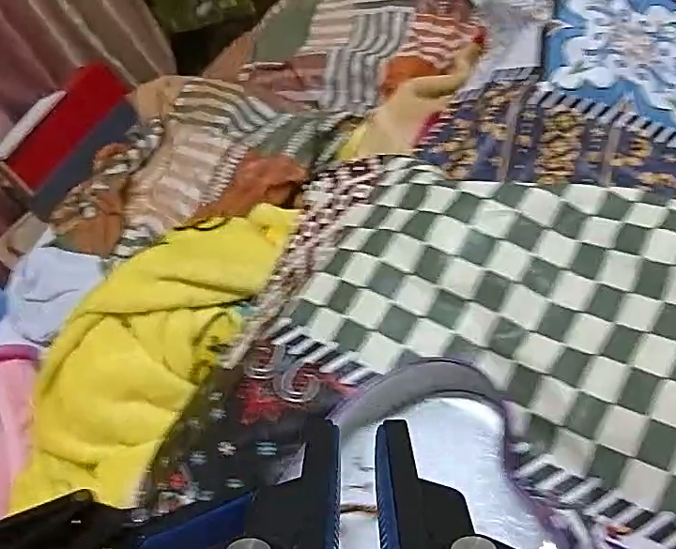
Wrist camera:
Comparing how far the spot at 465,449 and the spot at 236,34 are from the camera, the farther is the spot at 236,34.
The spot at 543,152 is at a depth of 359 mm.
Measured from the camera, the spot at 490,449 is 191 mm away.
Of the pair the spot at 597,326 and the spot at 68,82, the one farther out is the spot at 68,82.
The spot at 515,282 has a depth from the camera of 225 mm.
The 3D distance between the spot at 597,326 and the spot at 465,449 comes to 69 mm.
